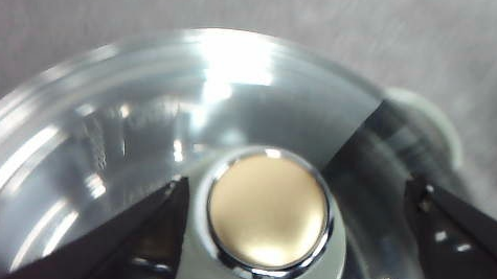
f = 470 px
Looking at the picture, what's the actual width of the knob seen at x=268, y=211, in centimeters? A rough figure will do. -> Something like 4 centimeters.
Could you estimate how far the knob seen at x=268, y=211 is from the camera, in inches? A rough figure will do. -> 6 inches, roughly.
